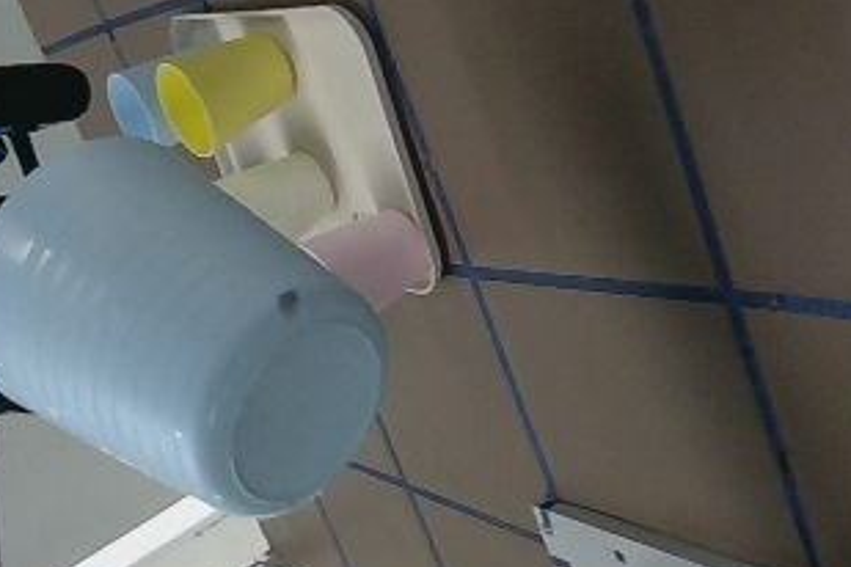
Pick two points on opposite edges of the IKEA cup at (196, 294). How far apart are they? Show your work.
Actual span ≈ 7.9 cm
Endpoints: (108, 453), (245, 209)
Span in pixels = √((245 − 108)² + (453 − 209)²) = 280 px
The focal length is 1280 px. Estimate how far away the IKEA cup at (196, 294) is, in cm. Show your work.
Depth = focal length × actual span / span in pixels = 1280 × 7.9 / 280 = 36.1 cm
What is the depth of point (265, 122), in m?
1.048
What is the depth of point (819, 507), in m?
0.703
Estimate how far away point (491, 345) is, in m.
0.921
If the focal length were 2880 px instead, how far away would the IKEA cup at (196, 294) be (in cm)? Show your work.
Depth = focal length × actual span / span in pixels = 2880 × 7.9 / 280 = 81.3 cm
